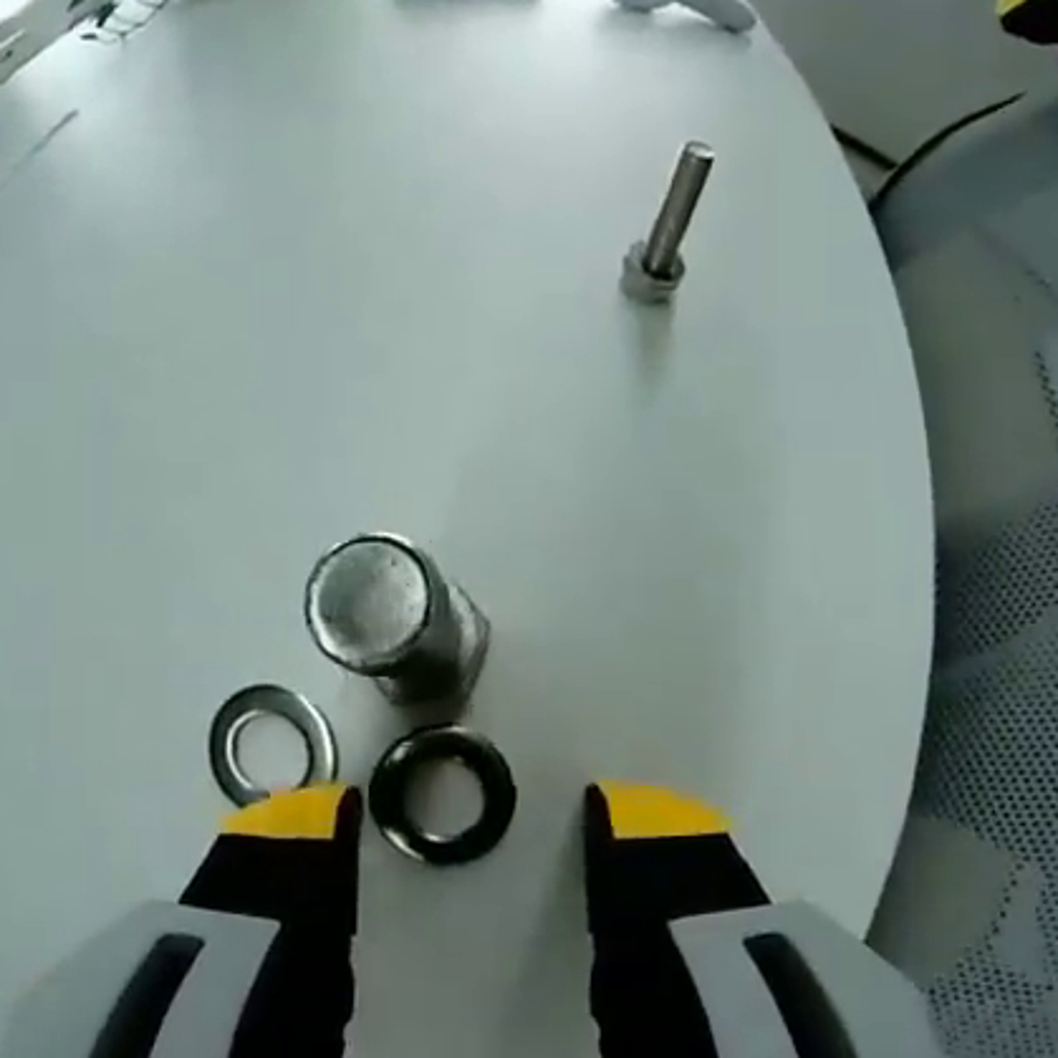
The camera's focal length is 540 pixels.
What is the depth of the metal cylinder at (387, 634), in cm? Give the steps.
Actual size ≈ 1.7 cm
Opposite edges: (361, 673), (433, 566)
Size in pixels = √((433 − 361)² + (673 − 566)²) = 129 px
Distance from the camera = focal length × actual size ÷ size in pixels = 540 × 1.7 ÷ 129 = 7.1 cm
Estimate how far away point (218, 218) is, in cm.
17.7
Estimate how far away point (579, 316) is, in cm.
15.8
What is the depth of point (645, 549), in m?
0.140
